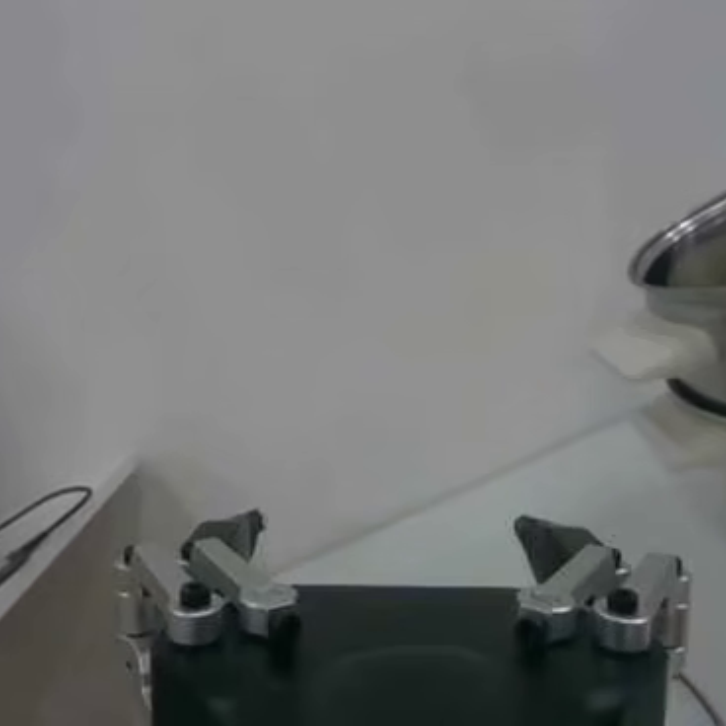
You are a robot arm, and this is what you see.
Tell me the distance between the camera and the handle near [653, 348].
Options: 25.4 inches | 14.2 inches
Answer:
14.2 inches
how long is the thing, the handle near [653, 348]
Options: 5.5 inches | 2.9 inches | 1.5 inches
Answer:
2.9 inches
